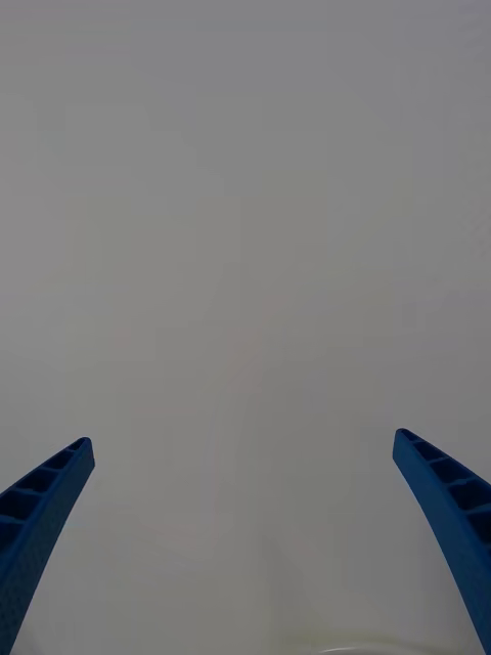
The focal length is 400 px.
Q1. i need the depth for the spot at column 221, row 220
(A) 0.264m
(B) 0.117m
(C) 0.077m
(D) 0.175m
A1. A

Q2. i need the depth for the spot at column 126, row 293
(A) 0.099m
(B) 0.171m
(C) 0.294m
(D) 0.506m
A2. C

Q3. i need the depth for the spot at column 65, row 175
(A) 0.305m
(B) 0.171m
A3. A

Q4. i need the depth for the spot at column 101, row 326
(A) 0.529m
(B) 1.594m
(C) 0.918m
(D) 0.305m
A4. D

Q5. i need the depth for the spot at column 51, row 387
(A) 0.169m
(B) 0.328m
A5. B

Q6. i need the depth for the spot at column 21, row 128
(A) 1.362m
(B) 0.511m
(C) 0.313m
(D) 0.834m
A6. C

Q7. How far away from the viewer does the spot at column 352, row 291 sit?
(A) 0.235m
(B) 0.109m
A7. A

